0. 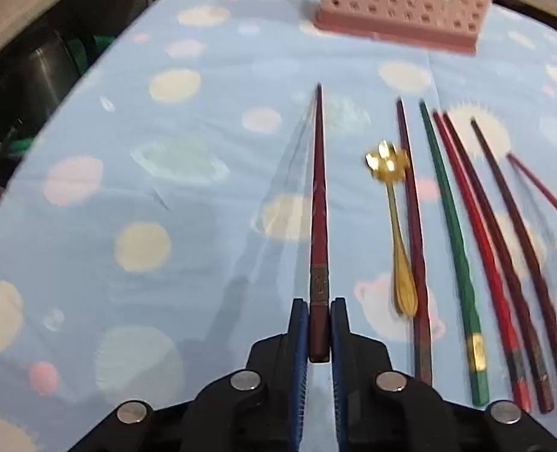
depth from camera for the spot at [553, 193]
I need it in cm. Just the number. 23.4
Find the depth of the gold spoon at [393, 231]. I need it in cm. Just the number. 21.6
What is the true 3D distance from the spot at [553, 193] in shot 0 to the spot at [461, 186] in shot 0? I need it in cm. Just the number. 9.0
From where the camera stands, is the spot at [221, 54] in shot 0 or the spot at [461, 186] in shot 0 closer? spot at [461, 186] in shot 0
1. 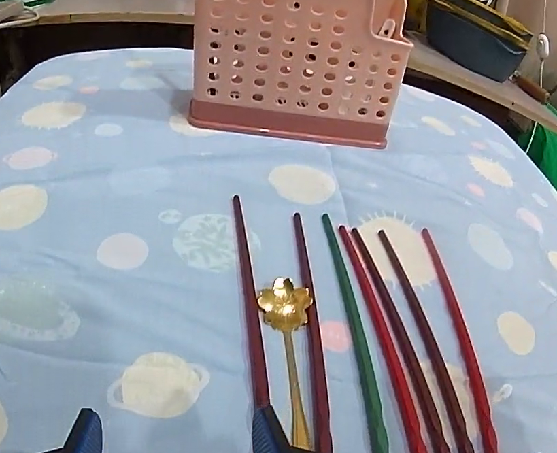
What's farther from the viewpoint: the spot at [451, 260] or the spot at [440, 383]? spot at [451, 260]
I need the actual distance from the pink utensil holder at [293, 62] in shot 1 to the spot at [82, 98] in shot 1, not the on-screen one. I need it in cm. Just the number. 21.3
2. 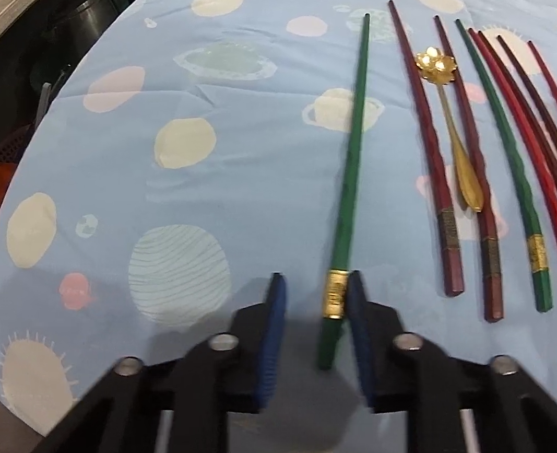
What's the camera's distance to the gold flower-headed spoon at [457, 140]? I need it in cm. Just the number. 15.4
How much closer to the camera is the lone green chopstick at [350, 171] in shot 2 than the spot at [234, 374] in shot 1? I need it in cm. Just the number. 3.5
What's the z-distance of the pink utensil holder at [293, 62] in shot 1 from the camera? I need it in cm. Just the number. 32.8
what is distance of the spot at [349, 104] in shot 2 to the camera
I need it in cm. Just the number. 16.8
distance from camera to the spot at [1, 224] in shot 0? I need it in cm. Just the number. 21.2
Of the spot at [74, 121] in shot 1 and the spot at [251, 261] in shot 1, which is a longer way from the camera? spot at [74, 121] in shot 1
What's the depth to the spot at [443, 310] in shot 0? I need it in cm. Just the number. 18.7
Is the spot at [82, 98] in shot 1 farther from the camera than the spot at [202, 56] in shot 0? Yes
